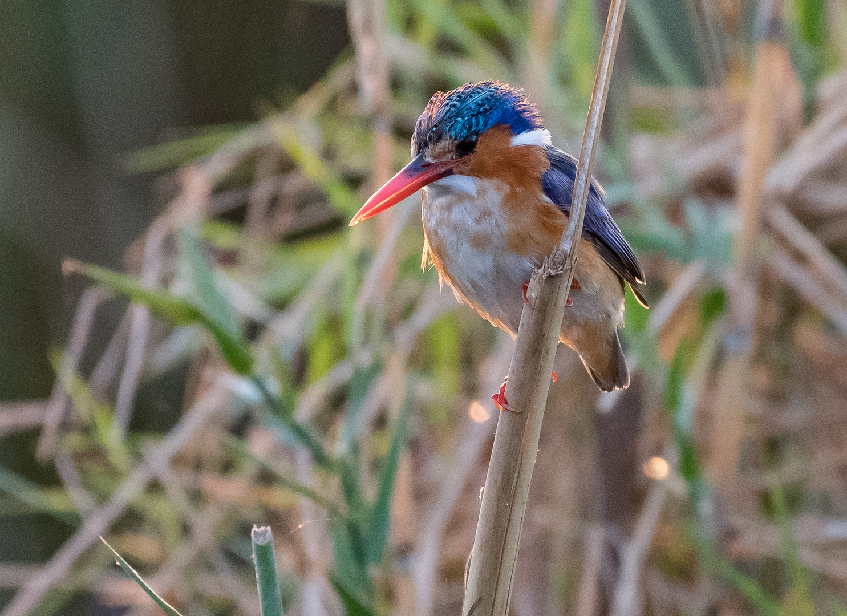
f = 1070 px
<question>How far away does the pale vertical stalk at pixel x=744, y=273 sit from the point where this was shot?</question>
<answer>38.5 cm</answer>
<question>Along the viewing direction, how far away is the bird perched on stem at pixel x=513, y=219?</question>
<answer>27.4 cm</answer>
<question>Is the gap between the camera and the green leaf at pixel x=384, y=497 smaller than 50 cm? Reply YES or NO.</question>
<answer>YES</answer>
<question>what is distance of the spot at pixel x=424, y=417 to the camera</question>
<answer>50.9 cm</answer>
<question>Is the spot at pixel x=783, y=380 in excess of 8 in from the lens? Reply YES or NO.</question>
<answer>YES</answer>
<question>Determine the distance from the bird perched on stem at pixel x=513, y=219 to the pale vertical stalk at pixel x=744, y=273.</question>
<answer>14.6 cm</answer>
